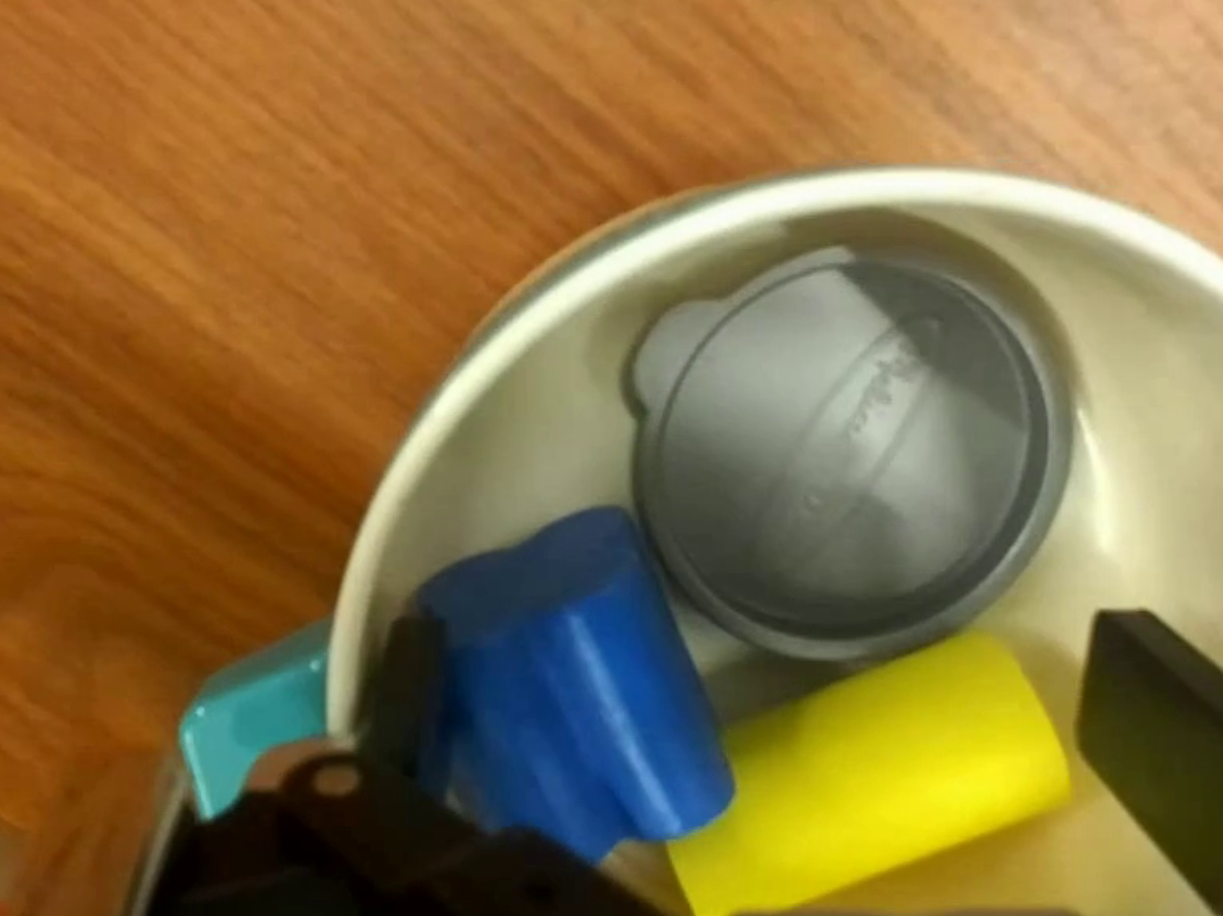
the yellow cylinder near (906,762) end-to-end length - 2.3 inches
the yellow cylinder near (906,762) physical width - 1.1 inches
